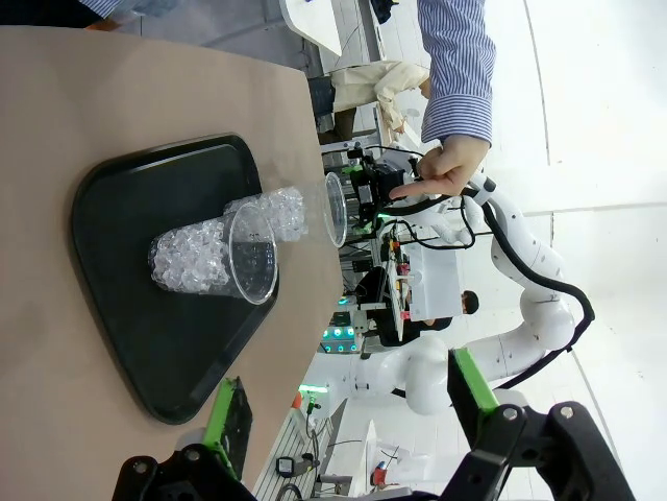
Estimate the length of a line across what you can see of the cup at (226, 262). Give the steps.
True size ~ 12.4 cm
Opposite edges: (161, 286), (276, 245)
Apparent size = sqrt((276 - 161)**2 + (286 - 245)**2) = 122 px
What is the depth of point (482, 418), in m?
0.102
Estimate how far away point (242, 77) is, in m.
0.528
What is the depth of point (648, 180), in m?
3.440
